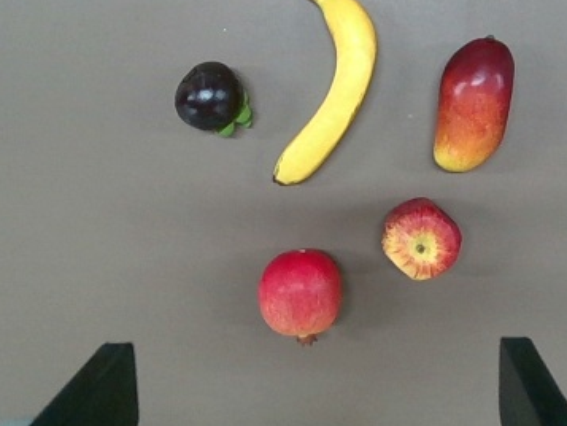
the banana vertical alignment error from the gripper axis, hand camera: Up 60 mm
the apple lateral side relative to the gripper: Right
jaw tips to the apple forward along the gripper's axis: 363 mm
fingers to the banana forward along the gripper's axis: 390 mm
